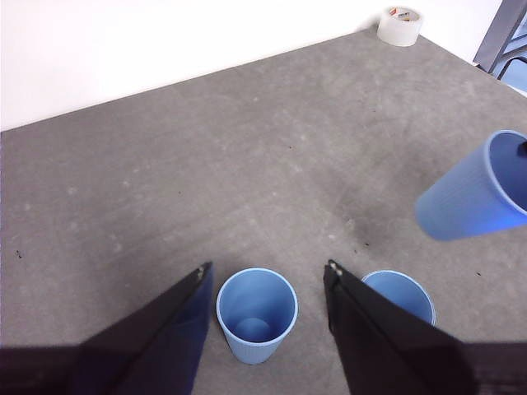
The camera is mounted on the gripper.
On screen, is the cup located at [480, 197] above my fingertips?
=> Yes.
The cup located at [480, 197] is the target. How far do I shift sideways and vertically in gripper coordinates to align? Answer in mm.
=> Aligning the claw with the cup located at [480, 197] in the tool frame takes 207 mm right and 57 mm down.
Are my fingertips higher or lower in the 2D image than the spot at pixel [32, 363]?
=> In the 2D image, the fingertips appear higher than the spot at pixel [32, 363].
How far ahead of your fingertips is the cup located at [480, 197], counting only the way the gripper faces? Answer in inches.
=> Still 9.1 in.
